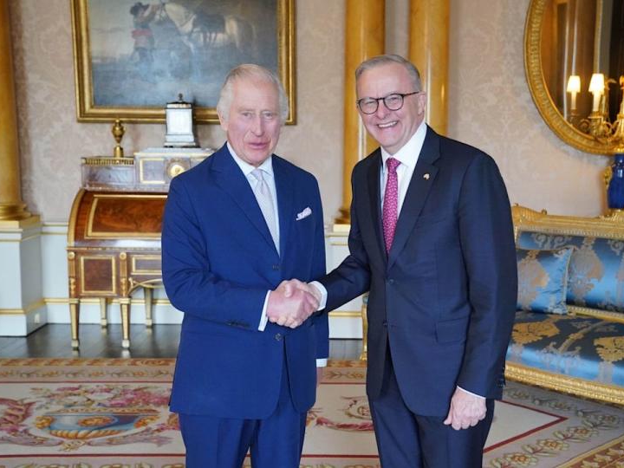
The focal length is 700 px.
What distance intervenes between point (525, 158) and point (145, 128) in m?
3.17

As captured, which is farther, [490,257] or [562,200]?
[562,200]

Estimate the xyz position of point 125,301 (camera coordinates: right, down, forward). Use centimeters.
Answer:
(-138, 50, 523)

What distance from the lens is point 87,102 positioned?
5830 millimetres

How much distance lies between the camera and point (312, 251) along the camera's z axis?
2.08 m

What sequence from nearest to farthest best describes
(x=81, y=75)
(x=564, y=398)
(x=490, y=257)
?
1. (x=490, y=257)
2. (x=564, y=398)
3. (x=81, y=75)

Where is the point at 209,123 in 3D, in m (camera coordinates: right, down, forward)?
(-0.85, -0.92, 5.81)

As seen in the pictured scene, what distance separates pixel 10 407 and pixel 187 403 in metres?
2.57

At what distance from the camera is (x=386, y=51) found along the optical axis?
5.64 metres

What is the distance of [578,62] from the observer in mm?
5127

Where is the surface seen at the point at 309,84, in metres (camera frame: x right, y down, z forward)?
(-0.02, -1.24, 5.77)

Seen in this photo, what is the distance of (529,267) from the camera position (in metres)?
4.17

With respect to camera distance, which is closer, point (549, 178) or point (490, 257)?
point (490, 257)

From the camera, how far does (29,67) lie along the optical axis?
5894mm

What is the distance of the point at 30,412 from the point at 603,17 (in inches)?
181

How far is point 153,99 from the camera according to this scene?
19.0 ft

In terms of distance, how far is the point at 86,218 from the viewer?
527 centimetres

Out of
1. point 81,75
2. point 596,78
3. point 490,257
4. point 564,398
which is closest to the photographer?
point 490,257

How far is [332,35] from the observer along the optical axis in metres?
5.70

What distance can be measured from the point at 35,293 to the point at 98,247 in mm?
1097

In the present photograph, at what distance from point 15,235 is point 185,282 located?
13.9 feet

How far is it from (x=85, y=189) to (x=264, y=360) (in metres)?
3.98

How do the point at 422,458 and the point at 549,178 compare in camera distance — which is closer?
the point at 422,458
